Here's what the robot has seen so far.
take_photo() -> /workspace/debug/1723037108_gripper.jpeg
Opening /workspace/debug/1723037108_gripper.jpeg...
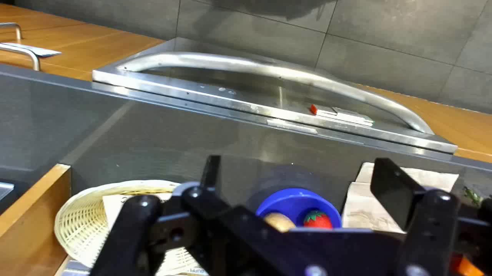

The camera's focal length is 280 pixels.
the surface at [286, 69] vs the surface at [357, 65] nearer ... The surface at [286, 69]
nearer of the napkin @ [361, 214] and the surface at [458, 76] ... The napkin @ [361, 214]
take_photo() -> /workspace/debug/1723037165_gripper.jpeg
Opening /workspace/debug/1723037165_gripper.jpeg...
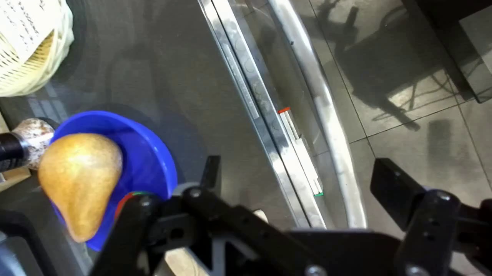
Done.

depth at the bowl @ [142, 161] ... 293 millimetres
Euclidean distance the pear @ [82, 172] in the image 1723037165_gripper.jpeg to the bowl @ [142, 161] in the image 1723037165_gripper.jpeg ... 60 millimetres
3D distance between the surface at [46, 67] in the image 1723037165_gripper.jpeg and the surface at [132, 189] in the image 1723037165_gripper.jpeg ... 140 millimetres
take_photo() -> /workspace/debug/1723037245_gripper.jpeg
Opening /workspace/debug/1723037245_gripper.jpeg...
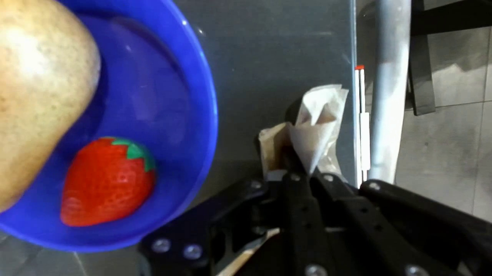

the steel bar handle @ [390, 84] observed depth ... 241 millimetres
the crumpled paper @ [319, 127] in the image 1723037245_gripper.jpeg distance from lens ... 136 millimetres
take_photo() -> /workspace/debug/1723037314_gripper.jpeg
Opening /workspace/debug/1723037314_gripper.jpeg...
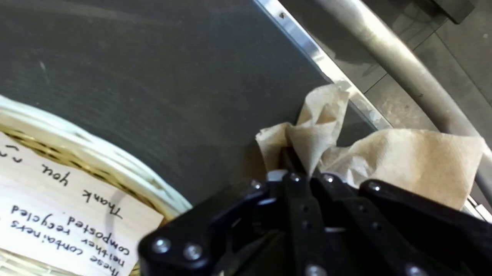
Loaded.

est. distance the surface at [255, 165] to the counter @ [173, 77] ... 73 millimetres
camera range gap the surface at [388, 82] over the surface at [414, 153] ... 874 millimetres
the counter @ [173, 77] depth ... 161 millimetres
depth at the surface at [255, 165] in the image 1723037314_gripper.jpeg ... 180 millimetres
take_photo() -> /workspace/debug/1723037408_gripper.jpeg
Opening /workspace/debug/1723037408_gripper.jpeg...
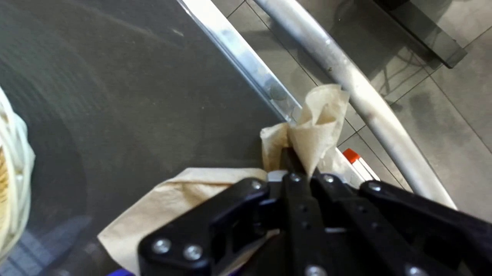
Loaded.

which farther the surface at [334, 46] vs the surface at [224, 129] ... The surface at [334, 46]
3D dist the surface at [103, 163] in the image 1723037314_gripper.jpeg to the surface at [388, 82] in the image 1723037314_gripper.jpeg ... 1104 millimetres
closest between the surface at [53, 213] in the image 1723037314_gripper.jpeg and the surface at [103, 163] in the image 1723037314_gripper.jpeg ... The surface at [103, 163] in the image 1723037314_gripper.jpeg
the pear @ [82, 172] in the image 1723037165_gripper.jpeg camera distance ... 244 millimetres
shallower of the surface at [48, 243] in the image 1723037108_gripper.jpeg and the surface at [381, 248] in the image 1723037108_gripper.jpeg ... The surface at [381, 248] in the image 1723037108_gripper.jpeg
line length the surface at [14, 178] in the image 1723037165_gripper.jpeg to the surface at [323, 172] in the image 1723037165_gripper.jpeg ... 368 millimetres
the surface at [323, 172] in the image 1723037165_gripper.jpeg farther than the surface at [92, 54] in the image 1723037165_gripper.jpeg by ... 46 millimetres
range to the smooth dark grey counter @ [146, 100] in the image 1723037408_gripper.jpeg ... 177 millimetres
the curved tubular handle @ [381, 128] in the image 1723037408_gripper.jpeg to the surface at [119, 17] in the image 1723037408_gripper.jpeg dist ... 221 millimetres
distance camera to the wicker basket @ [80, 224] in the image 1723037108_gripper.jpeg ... 419 millimetres
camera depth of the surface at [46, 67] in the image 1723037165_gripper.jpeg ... 243 millimetres
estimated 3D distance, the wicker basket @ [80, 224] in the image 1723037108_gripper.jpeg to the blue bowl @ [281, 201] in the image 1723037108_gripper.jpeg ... 299 millimetres
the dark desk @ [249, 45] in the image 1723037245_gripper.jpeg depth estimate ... 156 millimetres
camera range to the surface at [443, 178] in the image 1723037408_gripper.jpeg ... 1036 millimetres
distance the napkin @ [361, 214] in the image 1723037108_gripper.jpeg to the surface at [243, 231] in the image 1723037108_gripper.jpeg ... 438 millimetres
